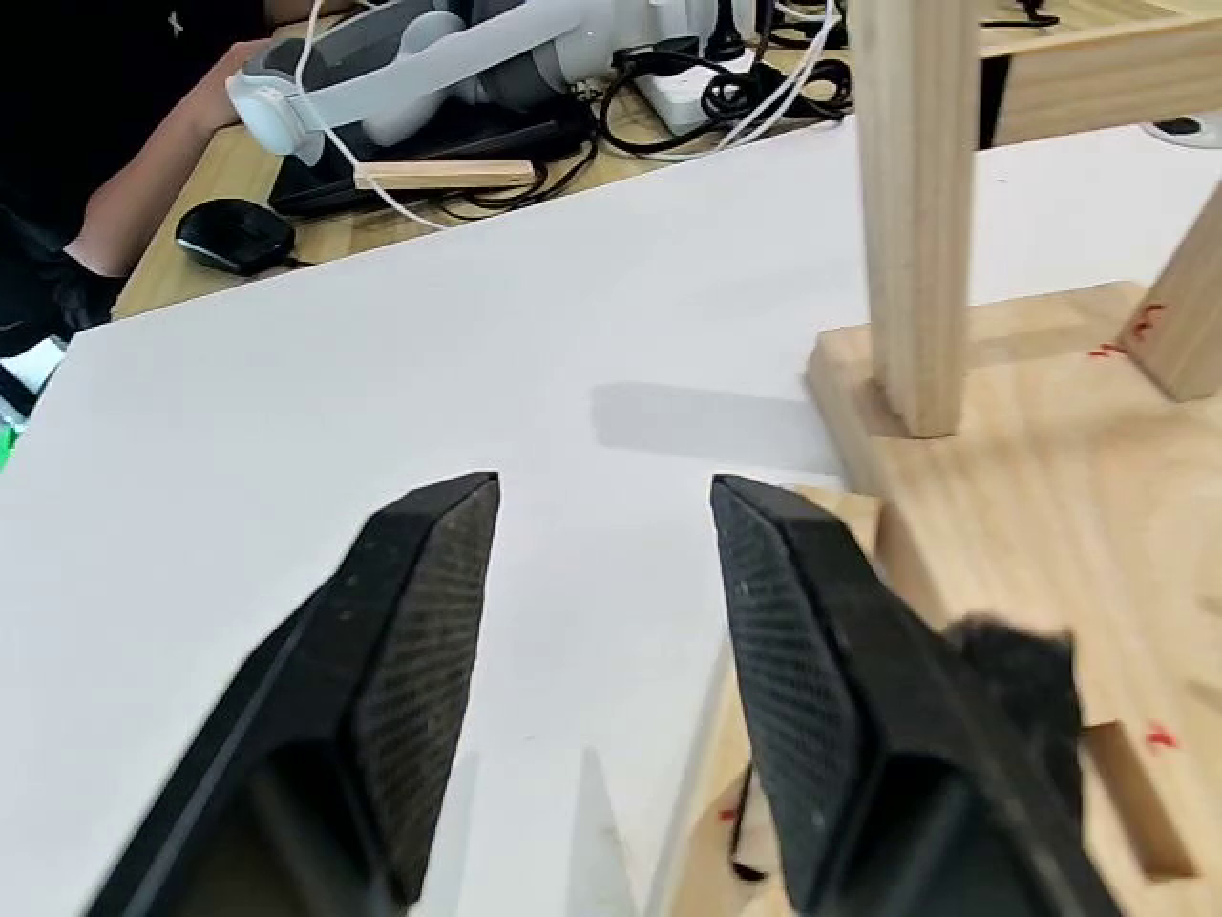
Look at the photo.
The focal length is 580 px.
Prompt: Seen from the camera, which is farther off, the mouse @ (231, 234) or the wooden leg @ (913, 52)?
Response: the mouse

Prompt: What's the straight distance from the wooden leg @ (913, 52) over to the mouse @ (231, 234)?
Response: 18.6 inches

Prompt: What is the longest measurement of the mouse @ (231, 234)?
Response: 3.6 inches

